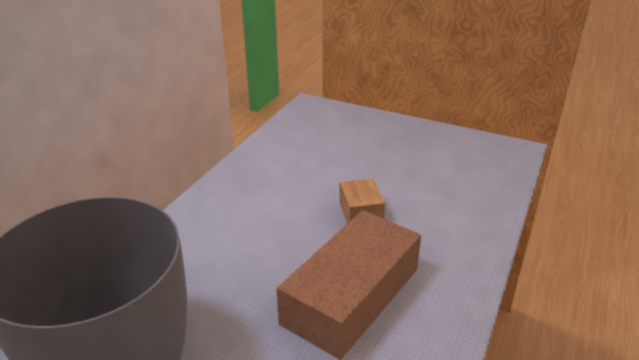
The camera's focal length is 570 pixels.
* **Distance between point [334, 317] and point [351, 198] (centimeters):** 27.6 centimetres
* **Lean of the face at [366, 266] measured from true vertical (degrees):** 90°
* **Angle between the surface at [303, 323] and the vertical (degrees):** 0°
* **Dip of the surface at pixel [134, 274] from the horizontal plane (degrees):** 81°
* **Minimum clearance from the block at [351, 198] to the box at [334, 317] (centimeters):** 4.3 centimetres
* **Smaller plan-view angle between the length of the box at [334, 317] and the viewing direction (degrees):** 36°
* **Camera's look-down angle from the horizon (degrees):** 34°
